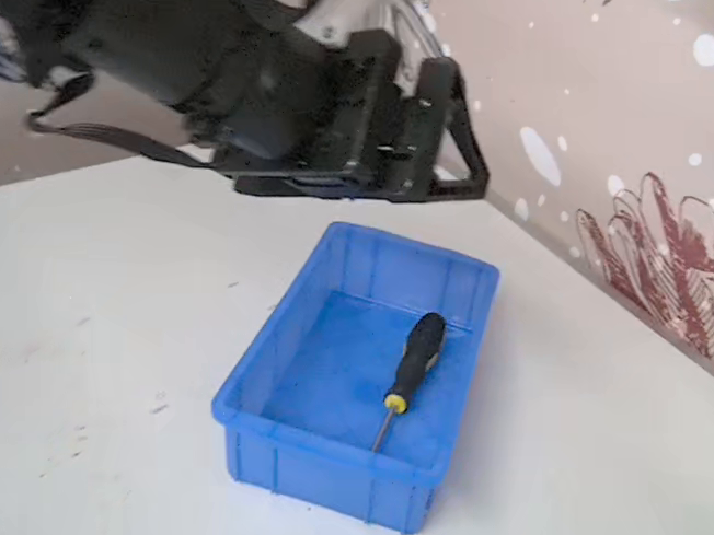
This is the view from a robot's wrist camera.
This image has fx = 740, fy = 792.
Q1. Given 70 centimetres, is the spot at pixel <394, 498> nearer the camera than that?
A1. yes

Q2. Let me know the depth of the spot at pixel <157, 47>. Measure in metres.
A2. Looks like 0.272 metres.

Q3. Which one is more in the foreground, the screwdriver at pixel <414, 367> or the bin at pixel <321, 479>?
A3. The closer one is the bin.

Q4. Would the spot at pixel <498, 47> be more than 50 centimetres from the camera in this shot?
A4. yes

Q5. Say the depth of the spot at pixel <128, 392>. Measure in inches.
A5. It's roughly 19.9 inches from the lens.

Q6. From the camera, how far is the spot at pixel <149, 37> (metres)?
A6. 0.269 metres from the camera.

